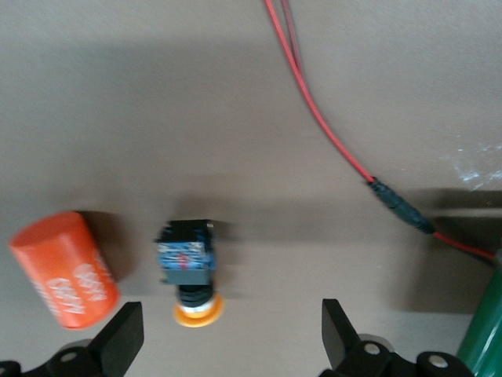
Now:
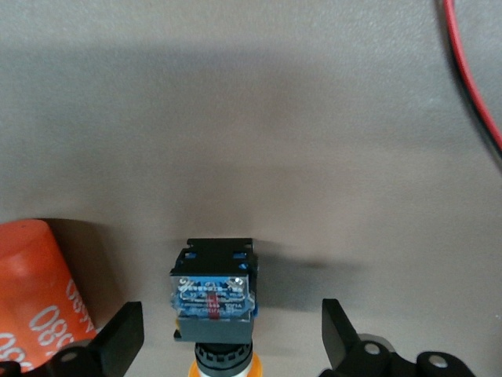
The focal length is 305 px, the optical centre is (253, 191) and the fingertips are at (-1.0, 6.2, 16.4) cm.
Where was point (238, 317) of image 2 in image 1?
[198, 267]
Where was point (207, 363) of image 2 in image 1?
[184, 298]
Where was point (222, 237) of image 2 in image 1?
[188, 219]
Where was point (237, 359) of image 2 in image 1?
[202, 295]
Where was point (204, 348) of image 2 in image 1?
[181, 288]
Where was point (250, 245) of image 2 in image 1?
[205, 223]
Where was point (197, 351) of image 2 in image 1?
[177, 290]
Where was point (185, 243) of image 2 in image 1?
[164, 223]
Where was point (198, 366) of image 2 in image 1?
[179, 301]
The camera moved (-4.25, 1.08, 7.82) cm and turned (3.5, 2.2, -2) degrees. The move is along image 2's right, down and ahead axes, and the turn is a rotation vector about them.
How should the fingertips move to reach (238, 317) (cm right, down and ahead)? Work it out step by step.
Same point in image 1: (198, 267)
Lens distortion: small
Corrected for the turn = (198, 267) rotated by (-3.5, -2.2, 2) degrees = (182, 286)
Disparity in x = 182 - 238 = -56 px
Pixels from centre = 182 - 253 = -71 px
Depth = (focal length * move right - pixels from centre * move ahead) / disparity = (305 * (-4.25) - (-71) * 7.82) / (-56) = (-1296.25 - (-555.22)) / (-56) = -741.03 / (-56) = 13.2 cm
Right of the camera = (x - centre x) * depth / focal length = (238 - 253) * 13.2 / 305 = -0.6 cm
Down from the camera = (y - centre y) * depth / focal length = (317 - 191) * 13.2 / 305 = 5.5 cm
From the fingertips = (right, down, depth) - fingertips = (-0.6, 5.5, 13.2) - (-1.0, 6.2, 16.4) = (0.4, -0.7, -3.2) cm
Between the fingers? maybe
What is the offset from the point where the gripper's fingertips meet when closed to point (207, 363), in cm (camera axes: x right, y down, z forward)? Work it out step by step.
Same point in image 1: (184, 298)
Lens distortion: small
Corrected for the turn = (184, 298) rotated by (-3.5, -2.2, 2) degrees = (166, 318)
Disparity in y = 318 - 363 = -45 px
Pixels from centre = 318 - 191 = 127 px
Depth = (focal length * move down - pixels from centre * move ahead) / disparity = (305 * 1.08 - 127 * 7.82) / (-45) = (329.4 - 993.14) / (-45) = -663.74 / (-45) = 14.7 cm
Right of the camera = (x - centre x) * depth / focal length = (207 - 253) * 14.7 / 305 = -2.2 cm
Down from the camera = (y - centre y) * depth / focal length = (363 - 191) * 14.7 / 305 = 8.3 cm
From the fingertips = (right, down, depth) - fingertips = (-2.2, 8.3, 14.7) - (-1.0, 6.2, 16.4) = (-1.2, 2.1, -1.7) cm
Between the fingers? no
